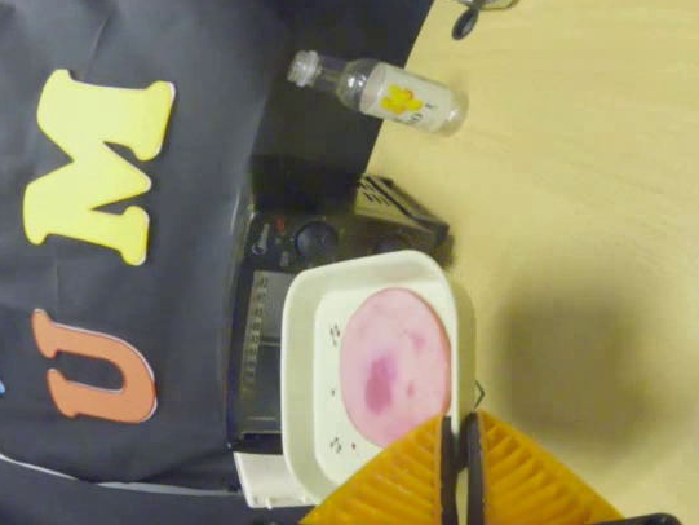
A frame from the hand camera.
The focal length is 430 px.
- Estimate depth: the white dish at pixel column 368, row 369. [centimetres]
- The depth is 18.6 centimetres.
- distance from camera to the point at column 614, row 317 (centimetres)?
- The depth is 21.3 centimetres.
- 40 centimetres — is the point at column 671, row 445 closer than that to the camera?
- Yes
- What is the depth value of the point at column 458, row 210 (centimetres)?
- 38.5 centimetres, roughly.
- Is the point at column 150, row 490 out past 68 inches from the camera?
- No
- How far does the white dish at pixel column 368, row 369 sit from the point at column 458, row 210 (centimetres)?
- ~24.8 centimetres
